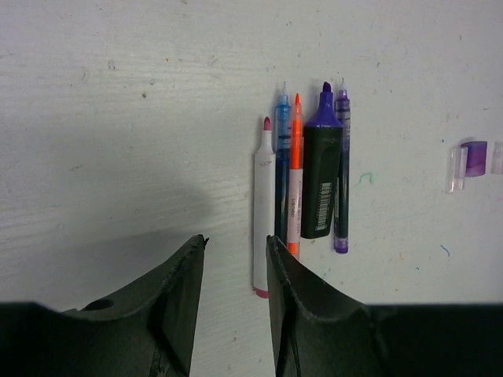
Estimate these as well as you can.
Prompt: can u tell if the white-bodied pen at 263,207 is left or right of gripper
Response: From what I can see, right.

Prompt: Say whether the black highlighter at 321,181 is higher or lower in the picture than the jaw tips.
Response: The black highlighter at 321,181 is higher in the picture.

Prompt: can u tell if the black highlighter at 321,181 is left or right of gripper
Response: From what I can see, right.

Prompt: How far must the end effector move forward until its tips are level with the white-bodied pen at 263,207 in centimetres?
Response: 3 centimeters ahead.

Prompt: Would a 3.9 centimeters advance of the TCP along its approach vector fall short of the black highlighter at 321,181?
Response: Yes

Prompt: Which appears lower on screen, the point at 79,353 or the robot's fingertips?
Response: In the photo, the point at 79,353 appears lower than the robot's fingertips.

